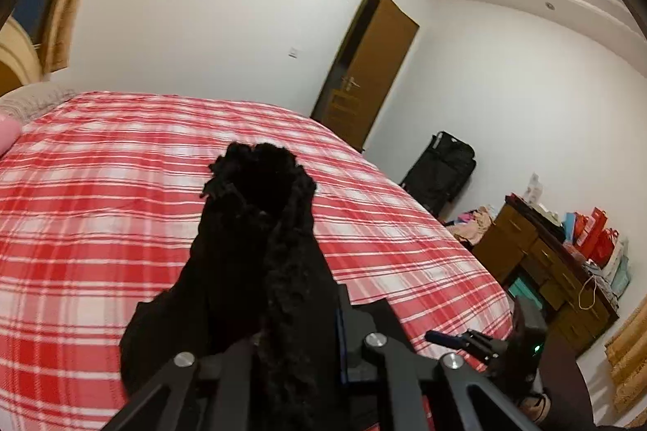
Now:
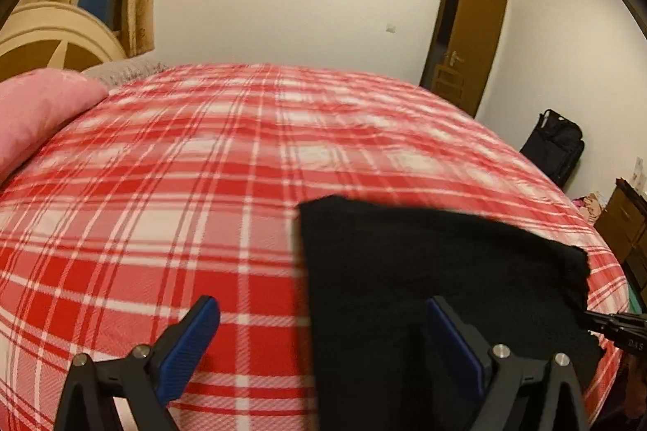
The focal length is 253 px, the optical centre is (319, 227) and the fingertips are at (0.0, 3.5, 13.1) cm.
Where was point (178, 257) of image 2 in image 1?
[112, 337]
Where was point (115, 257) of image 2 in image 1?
[70, 340]
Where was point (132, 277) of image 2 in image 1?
[87, 355]
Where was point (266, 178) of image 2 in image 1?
[161, 262]
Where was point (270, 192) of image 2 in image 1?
[164, 276]
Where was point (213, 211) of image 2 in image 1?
[126, 298]
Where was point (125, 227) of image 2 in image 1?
[69, 313]
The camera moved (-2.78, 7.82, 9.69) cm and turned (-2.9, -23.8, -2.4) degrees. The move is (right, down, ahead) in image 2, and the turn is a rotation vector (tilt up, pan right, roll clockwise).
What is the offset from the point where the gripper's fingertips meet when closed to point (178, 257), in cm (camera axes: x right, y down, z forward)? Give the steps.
Match in image 1: (112, 337)
Lens distortion: too large to triangulate
Estimated depth ≈ 16.9 cm
Right of the camera ≈ -10.7 cm
Down from the camera ≈ 2.3 cm
From the fingertips = (right, down, depth) − fingertips = (-10.7, 2.3, 16.9) − (0.0, 3.5, 13.1) = (-10.7, -1.2, 3.8) cm
Between the fingers? no
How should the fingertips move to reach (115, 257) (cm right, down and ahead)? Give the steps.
Match in image 1: (70, 340)
Lens distortion: too large to triangulate
Estimated depth ≈ 15.3 cm
Right of the camera ≈ -16.4 cm
Down from the camera ≈ 2.5 cm
From the fingertips = (right, down, depth) − fingertips = (-16.4, 2.5, 15.3) − (0.0, 3.5, 13.1) = (-16.4, -1.0, 2.2) cm
Between the fingers? no
